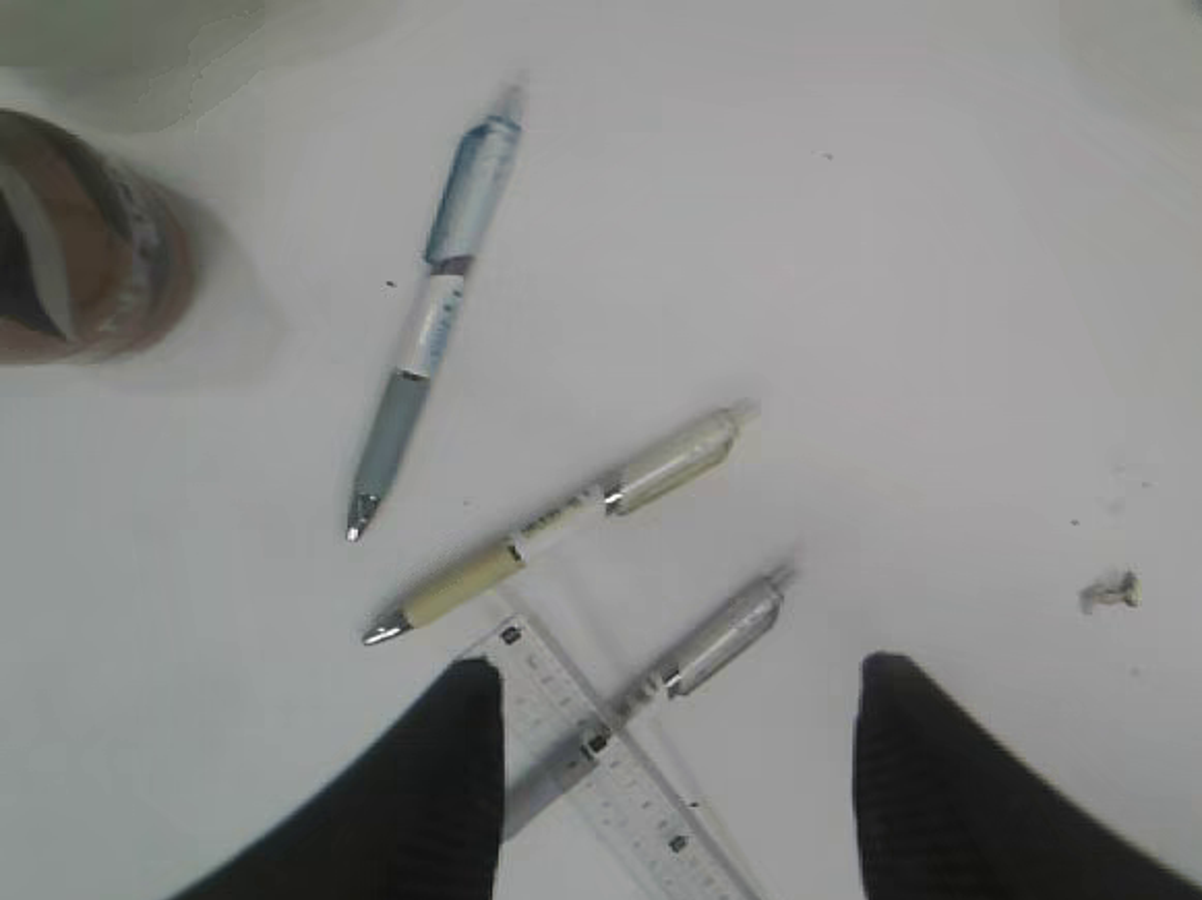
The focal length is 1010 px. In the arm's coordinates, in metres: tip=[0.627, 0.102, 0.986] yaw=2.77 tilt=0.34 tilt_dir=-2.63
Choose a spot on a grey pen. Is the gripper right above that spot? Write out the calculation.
Grey pen: at (673, 673)
Where the gripper would land: (528, 488)
Offset right in the picture ≈ 0.047 m
Offset up in the picture ≈ -0.063 m
Picture right, in the arm's axes = (cos(yaw), sin(yaw)) = (cos(2.77), sin(2.77)) = (-0.932, 0.363)
Picture up, in the arm's axes = (-sin(yaw), cos(yaw)) = (-0.363, -0.932)
Move = offset right · picture right + offset up · picture up = 0.047 · (-0.932, 0.363) + (-0.063) · (-0.363, -0.932) = (-0.021, 0.076) m
New position = tip + move = (0.627, 0.102) + (-0.021, 0.076) = (0.606, 0.178) m
Distance to move = √((-0.021)² + 0.076²) = 0.079 m
Lined up (within 0.02 m)? 0.079 ≥ 0.02, so no
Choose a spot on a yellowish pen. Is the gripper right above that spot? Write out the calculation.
Yellowish pen: at (559, 518)
Where the gripper would land: (528, 488)
Offset right in the picture ≈ 0.009 m
Offset up in the picture ≈ -0.009 m
Picture right, in the arm's axes = (cos(yaw), sin(yaw)) = (cos(2.77), sin(2.77)) = (-0.932, 0.363)
Picture up, in the arm's axes = (-sin(yaw), cos(yaw)) = (-0.363, -0.932)
Move = offset right · picture right + offset up · picture up = 0.009 · (-0.932, 0.363) + (-0.009) · (-0.363, -0.932) = (-0.005, 0.012) m
New position = tip + move = (0.627, 0.102) + (-0.005, 0.012) = (0.622, 0.114) m
Distance to move = √((-0.005)² + 0.012²) = 0.013 m
Lined up (within 0.02 m)? 0.013 < 0.02, so yes
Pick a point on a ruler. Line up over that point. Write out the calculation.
Ruler: at (642, 805)
Where the gripper would land: (528, 488)
Offset right in the picture ≈ 0.038 m
Offset up in the picture ≈ -0.111 m
Picture right, in the arm's axes = (cos(yaw), sin(yaw)) = (cos(2.77), sin(2.77)) = (-0.932, 0.363)
Picture up, in the arm's axes = (-sin(yaw), cos(yaw)) = (-0.363, -0.932)
Move = offset right · picture right + offset up · picture up = 0.038 · (-0.932, 0.363) + (-0.111) · (-0.363, -0.932) = (0.005, 0.117) m
New position = tip + move = (0.627, 0.102) + (0.005, 0.117) = (0.632, 0.219) m
Distance to move = √(0.005² + 0.117²) = 0.117 m
Lined up to begin with (within 0.02 m)? 0.117 ≥ 0.02, so no
